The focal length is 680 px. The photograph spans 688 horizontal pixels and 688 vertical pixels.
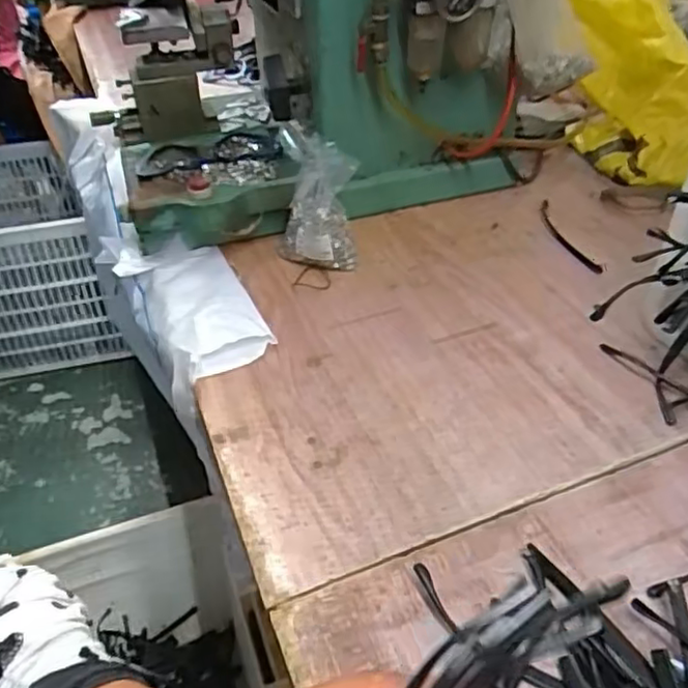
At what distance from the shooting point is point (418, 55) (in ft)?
1.96

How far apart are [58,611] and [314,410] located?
0.23 metres

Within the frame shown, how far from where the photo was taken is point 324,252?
24.85 inches

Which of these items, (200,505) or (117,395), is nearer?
(200,505)

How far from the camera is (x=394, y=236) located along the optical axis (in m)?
0.69

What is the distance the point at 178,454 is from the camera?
1.47 m

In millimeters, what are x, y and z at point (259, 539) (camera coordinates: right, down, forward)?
(-52, 119, 433)

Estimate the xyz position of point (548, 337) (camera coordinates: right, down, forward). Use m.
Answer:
(0.169, -0.007, 0.570)

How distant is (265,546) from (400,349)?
19.7 centimetres

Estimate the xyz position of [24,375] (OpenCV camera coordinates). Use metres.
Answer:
(-0.773, 0.074, 1.641)

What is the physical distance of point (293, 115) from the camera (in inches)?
29.67

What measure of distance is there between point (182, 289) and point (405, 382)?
241mm

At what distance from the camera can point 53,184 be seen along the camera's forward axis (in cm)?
187.7

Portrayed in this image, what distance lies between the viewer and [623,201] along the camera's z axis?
0.75 metres

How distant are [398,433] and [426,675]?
9.89 inches

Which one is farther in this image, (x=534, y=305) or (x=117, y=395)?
(x=117, y=395)

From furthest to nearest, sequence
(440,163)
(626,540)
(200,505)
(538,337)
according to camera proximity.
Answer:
1. (200,505)
2. (440,163)
3. (538,337)
4. (626,540)

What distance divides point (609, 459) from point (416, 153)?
1.263 feet

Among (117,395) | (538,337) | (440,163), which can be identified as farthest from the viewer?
(117,395)

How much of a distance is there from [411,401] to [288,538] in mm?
140

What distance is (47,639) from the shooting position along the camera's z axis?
0.963 ft

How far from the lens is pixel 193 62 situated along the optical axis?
0.77 metres

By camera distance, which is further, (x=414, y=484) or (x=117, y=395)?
(x=117, y=395)
